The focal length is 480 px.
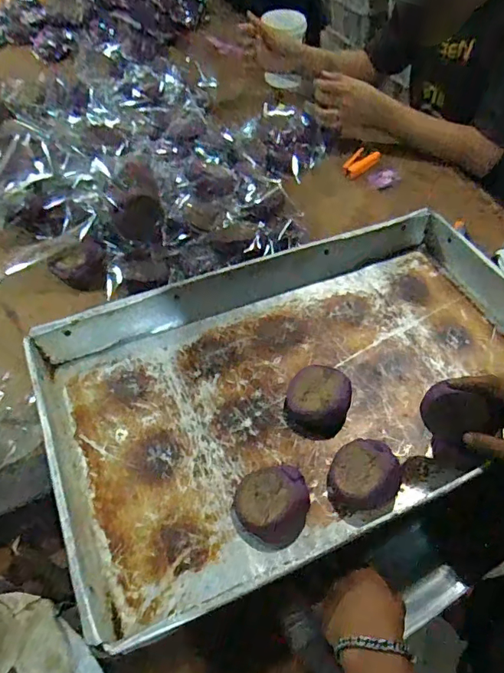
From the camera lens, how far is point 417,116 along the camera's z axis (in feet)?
3.429

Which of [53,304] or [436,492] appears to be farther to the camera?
[53,304]

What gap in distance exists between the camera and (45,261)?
2.821ft

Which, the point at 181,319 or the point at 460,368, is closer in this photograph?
the point at 460,368

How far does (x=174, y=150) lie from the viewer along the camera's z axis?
3.187ft

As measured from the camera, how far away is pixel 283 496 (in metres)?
0.476

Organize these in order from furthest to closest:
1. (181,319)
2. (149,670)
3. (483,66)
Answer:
(483,66), (181,319), (149,670)

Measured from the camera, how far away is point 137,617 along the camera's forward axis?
0.435 meters

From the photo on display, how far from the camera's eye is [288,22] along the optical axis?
46.78 inches

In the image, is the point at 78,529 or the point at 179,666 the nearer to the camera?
the point at 179,666

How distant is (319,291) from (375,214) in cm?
31.2

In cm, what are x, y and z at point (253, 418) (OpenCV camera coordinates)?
(0.5, 10.9, 58.9)

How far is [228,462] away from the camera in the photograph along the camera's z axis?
549mm

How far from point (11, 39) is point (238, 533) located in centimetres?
152.4

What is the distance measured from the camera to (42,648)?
0.409m

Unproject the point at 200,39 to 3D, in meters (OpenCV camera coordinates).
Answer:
(-0.122, -0.778, 1.456)

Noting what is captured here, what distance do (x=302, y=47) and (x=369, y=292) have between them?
757mm

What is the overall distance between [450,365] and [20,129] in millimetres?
990

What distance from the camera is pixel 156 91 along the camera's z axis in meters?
1.163

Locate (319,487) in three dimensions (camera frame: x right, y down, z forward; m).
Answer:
(0.077, 0.175, 0.514)

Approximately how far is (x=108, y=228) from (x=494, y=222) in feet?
2.305

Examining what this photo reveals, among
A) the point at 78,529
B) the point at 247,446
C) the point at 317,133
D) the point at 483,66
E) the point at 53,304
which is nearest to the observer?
the point at 78,529

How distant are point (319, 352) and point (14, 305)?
503mm
